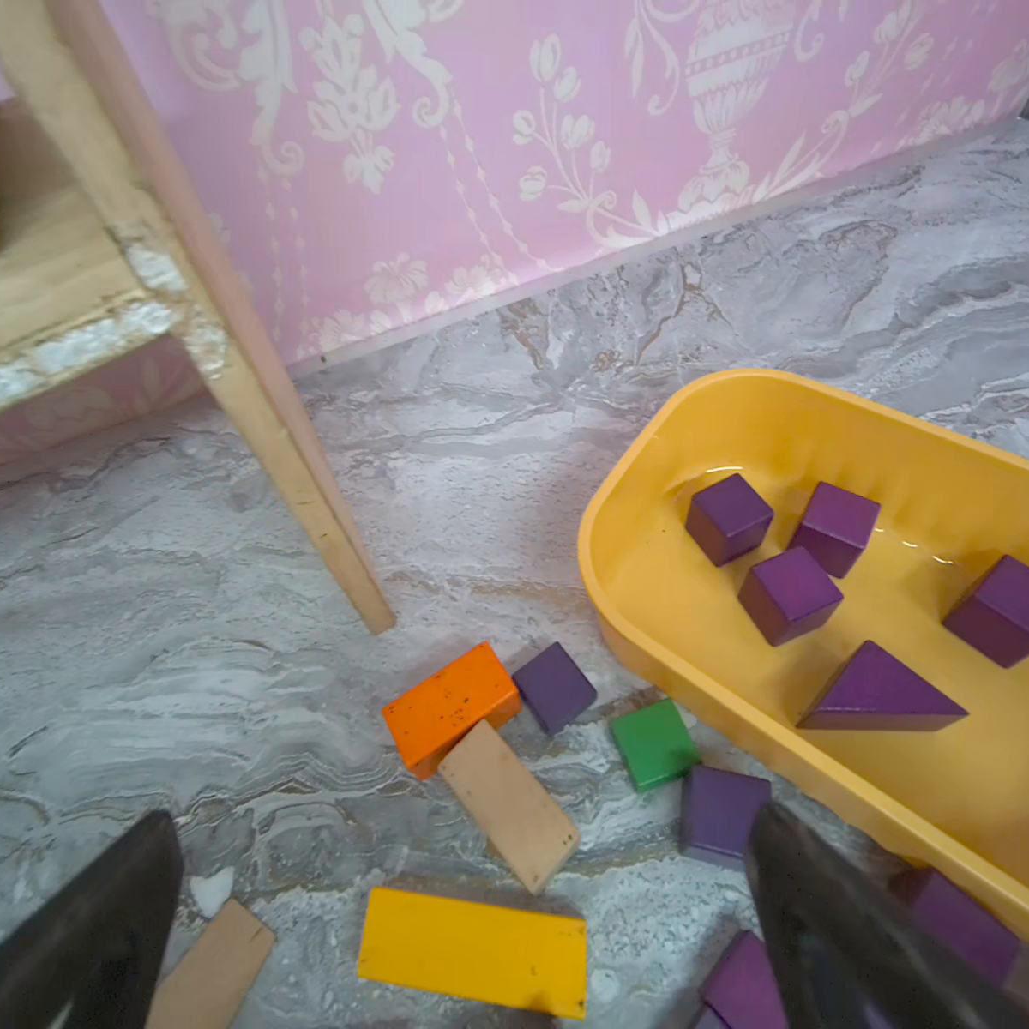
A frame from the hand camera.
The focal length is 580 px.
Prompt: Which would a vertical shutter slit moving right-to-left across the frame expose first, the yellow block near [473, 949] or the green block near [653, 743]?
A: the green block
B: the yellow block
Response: A

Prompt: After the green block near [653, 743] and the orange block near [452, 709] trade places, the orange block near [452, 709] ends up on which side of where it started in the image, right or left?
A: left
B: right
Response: B

